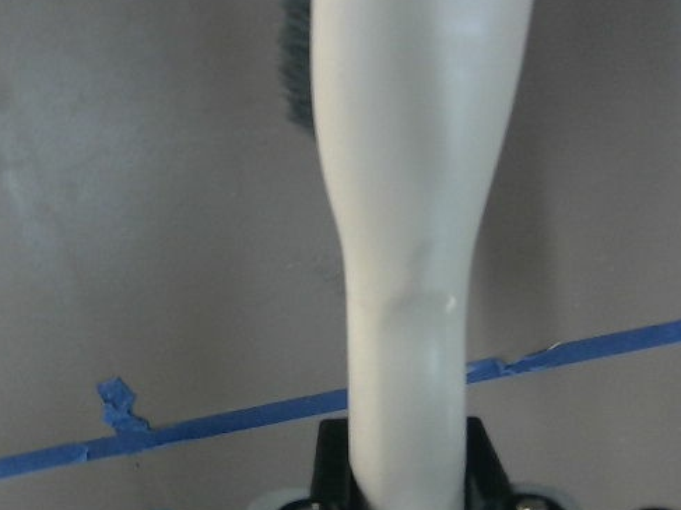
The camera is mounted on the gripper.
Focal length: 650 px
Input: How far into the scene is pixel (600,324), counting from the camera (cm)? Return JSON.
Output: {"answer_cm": 25.9}
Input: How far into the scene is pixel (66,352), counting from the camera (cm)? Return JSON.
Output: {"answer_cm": 26.0}
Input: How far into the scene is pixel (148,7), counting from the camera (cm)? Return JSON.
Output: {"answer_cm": 21.3}
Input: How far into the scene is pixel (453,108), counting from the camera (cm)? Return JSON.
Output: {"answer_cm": 11.1}
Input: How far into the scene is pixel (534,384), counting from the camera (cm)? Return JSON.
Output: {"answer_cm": 26.8}
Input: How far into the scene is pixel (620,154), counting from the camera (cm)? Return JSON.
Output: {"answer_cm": 23.3}
